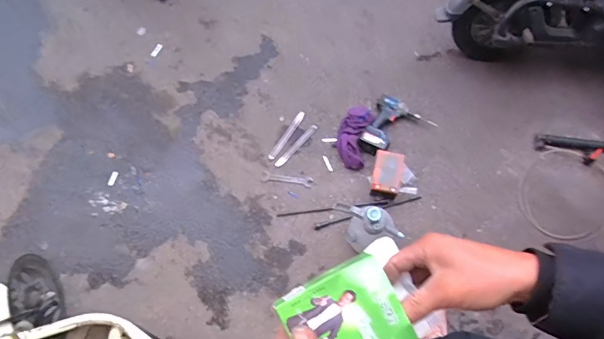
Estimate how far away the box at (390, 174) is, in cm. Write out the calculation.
Edges: (393, 152), (384, 197)
Physical size ≈ 17.1 cm
Size in the image = √((393 − 384)² + (197 − 152)²) = 46 px
Focal length ≈ 400 px
Distance from the camera = focal length × physical size / size in the image = 400 × 17.1 / 46 = 148.7 cm
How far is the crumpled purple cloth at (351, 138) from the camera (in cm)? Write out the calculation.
Edges: (361, 105), (347, 168)
Physical size ≈ 25.2 cm
Size in the image = √((361 − 347)² + (168 − 105)²) = 65 px
Distance from the camera = focal length × physical size / size in the image = 400 × 25.2 / 65 = 155.1 cm
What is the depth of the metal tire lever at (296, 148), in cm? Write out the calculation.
Edges: (316, 125), (276, 166)
Physical size ≈ 22.8 cm
Size in the image = √((316 − 276)² + (166 − 125)²) = 57 px
Distance from the camera = focal length × physical size / size in the image = 400 × 22.8 / 57 = 160.0 cm
